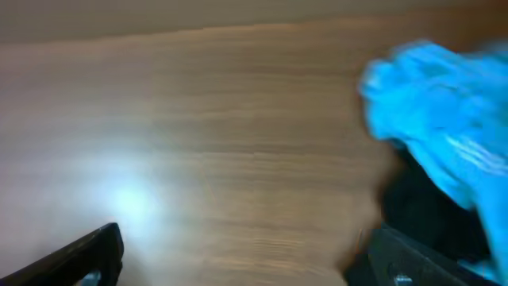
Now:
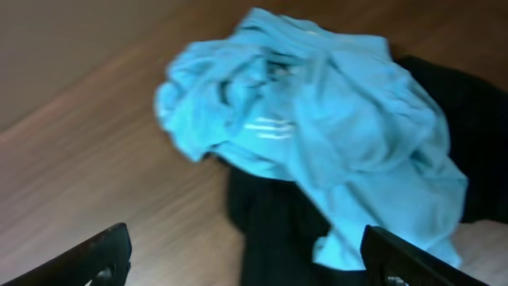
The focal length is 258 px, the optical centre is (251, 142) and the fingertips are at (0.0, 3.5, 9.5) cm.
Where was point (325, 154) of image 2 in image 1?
out of view
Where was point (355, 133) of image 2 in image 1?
out of view
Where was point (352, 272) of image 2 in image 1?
out of view
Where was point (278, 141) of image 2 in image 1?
[481, 171]
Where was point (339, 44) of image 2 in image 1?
out of view
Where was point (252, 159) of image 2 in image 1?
[437, 167]
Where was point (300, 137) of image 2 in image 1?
out of view
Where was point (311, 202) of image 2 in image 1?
[485, 233]
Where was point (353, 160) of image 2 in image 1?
out of view
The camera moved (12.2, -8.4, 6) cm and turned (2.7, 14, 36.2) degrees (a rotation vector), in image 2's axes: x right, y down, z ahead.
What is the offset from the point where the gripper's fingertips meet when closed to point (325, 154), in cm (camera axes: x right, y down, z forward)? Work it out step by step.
In image 1: out of view, so can't triangulate
Depth ~ 22.0 cm
Right of the camera = (x - centre x) * depth / focal length = (325 - 251) * 22.0 / 258 = 6.3 cm
Down from the camera = (y - centre y) * depth / focal length = (154 - 142) * 22.0 / 258 = 1.0 cm
Offset = (right, down, depth) - fingertips = (6.3, 1.0, 22.0) - (0.0, 3.5, 9.5) = (6.3, -2.5, 12.5) cm
If I closed now, would that point be between the fingertips? no
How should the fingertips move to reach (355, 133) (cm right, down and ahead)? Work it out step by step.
In image 1: out of view, so can't triangulate
Depth ~ 22.4 cm
Right of the camera = (x - centre x) * depth / focal length = (355 - 251) * 22.4 / 258 = 9.0 cm
Down from the camera = (y - centre y) * depth / focal length = (133 - 142) * 22.4 / 258 = -0.8 cm
Offset = (right, down, depth) - fingertips = (9.0, -0.8, 22.4) - (0.0, 3.5, 9.5) = (9.0, -4.3, 12.9) cm
If I closed now, would that point be between the fingertips? no
